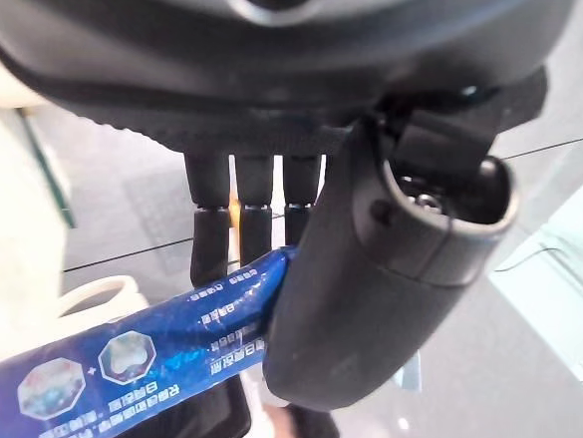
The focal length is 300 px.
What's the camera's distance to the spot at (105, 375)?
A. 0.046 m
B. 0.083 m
B
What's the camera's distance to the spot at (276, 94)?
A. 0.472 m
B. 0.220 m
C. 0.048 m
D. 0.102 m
C
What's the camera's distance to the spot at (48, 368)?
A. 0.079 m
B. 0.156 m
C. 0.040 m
A
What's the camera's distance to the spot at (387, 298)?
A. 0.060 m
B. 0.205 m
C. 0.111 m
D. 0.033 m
A
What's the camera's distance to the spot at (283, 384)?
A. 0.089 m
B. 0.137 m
A
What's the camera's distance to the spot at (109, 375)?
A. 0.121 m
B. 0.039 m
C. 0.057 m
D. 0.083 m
D
